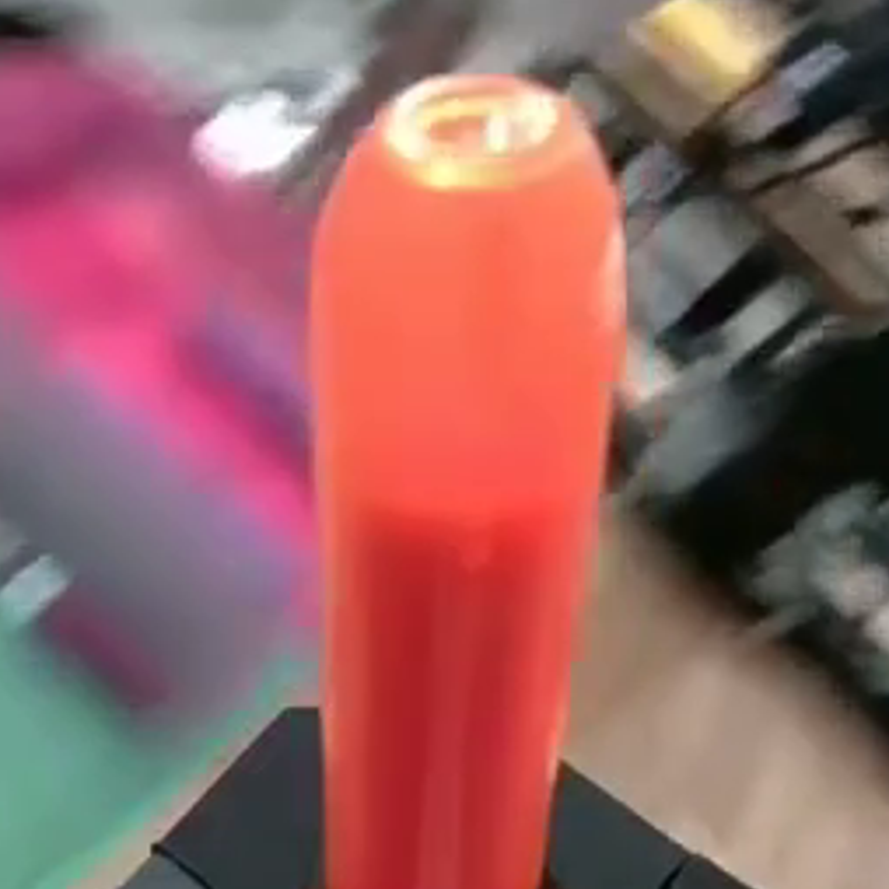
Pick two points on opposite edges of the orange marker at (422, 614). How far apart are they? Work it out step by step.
Physical size ≈ 1.2 cm
Edges: (327, 614), (579, 614)
Size in pixels = 579 - 327 = 252 px
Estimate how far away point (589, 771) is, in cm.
47.2
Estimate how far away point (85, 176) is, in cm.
52.3
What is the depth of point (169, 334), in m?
0.50
